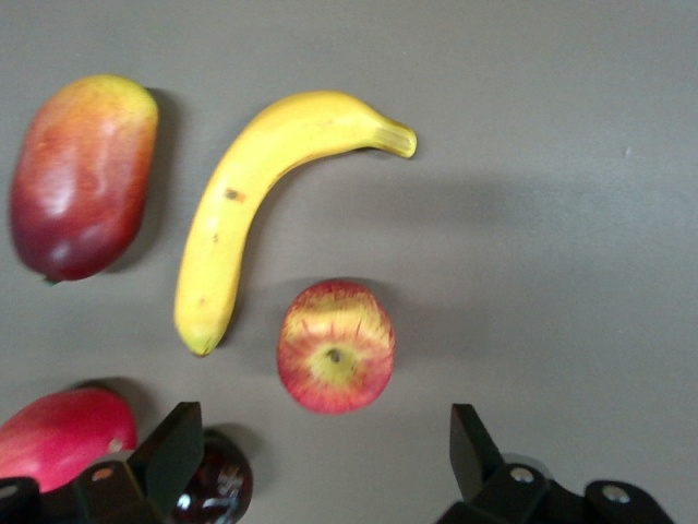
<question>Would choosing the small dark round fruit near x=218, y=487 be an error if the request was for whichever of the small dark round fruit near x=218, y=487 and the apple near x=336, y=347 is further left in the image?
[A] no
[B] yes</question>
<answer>A</answer>
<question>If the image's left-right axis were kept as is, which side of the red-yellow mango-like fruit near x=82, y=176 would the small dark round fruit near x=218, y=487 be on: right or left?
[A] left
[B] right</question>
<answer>B</answer>
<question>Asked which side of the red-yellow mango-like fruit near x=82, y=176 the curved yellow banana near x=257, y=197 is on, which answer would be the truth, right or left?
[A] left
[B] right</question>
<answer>B</answer>
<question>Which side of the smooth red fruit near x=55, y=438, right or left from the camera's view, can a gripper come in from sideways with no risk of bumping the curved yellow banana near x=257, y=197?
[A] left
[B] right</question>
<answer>A</answer>
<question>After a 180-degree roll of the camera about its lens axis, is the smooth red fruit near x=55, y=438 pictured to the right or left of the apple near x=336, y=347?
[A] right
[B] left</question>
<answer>A</answer>
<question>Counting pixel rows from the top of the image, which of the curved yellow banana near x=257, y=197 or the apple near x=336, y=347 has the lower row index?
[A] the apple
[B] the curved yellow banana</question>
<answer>B</answer>
